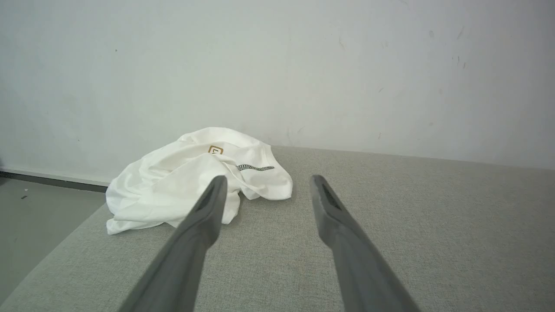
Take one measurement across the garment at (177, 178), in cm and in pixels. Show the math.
Real size ≈ 27.2 cm
Opposite edges: (109, 185), (284, 169)
Size in pixels = √((284 - 109)² + (185 - 169)²) = 176 px
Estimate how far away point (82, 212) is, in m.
0.824
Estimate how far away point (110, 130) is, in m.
0.759
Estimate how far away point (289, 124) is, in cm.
63.8
